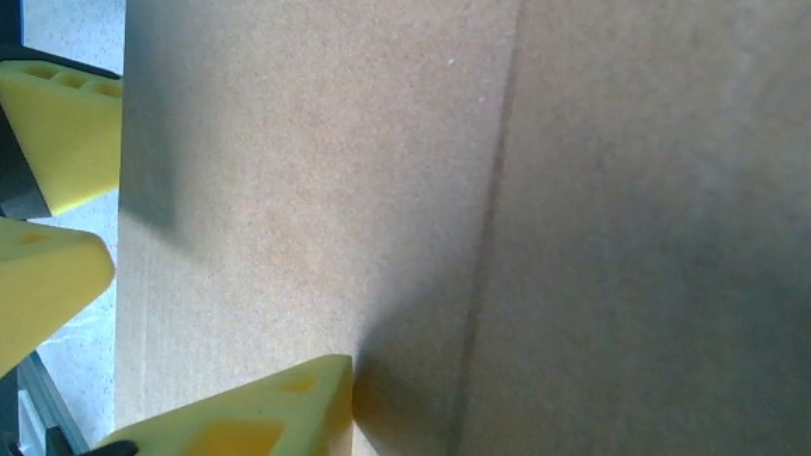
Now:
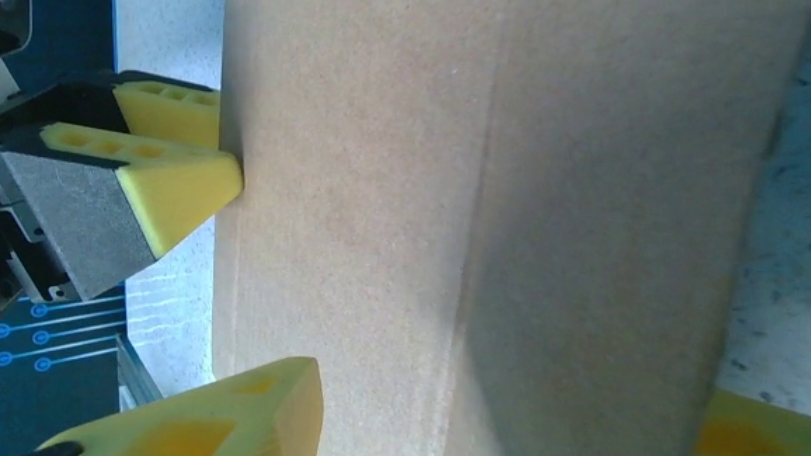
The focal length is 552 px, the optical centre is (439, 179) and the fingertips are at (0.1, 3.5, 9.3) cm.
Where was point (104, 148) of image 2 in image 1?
out of view
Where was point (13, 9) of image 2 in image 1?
out of view
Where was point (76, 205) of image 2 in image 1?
out of view
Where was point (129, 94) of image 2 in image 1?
[11, 78]
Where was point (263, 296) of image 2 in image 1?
[181, 345]
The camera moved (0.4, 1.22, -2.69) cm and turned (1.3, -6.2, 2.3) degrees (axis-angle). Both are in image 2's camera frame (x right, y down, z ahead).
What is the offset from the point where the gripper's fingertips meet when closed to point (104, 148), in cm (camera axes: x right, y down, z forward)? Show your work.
Same point in image 1: out of view, so can't triangulate
Estimated depth ≈ 18.3 cm
Right of the camera ≈ -11.3 cm
Down from the camera ≈ -1.1 cm
From the fingertips = (right, down, depth) − fingertips = (-11.3, -1.1, 18.3) − (0.1, 3.5, 9.3) = (-11.4, -4.6, 9.0) cm
Between the fingers? no
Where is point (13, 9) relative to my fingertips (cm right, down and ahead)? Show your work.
Same point in image 1: out of view, so can't triangulate
Estimated depth ≈ 19.4 cm
Right of the camera ≈ -15.2 cm
Down from the camera ≈ -6.1 cm
From the fingertips = (right, down, depth) − fingertips = (-15.2, -6.1, 19.4) − (0.1, 3.5, 9.3) = (-15.3, -9.6, 10.1) cm
Between the fingers? no
